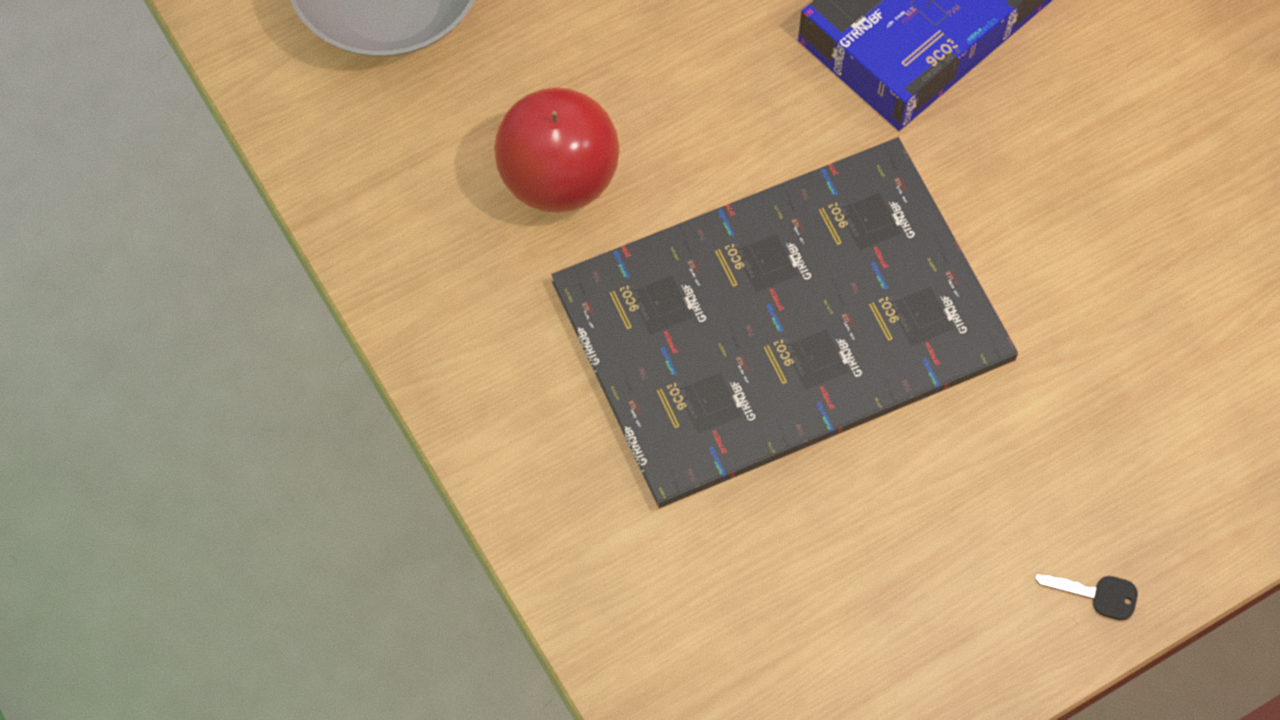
* **3D distance between the book @ (x=781, y=320) and point (x=719, y=635):** 0.2 m
* **the book @ (x=781, y=320) observed depth:** 1.4 m
* **camera range to the key @ (x=1101, y=595):** 1.3 m
* **d(the key @ (x=1101, y=595), point (x=638, y=244)):** 0.3 m
* **point (x=787, y=363) range from camera:** 1.4 m
* **depth to point (x=638, y=244):** 1.4 m
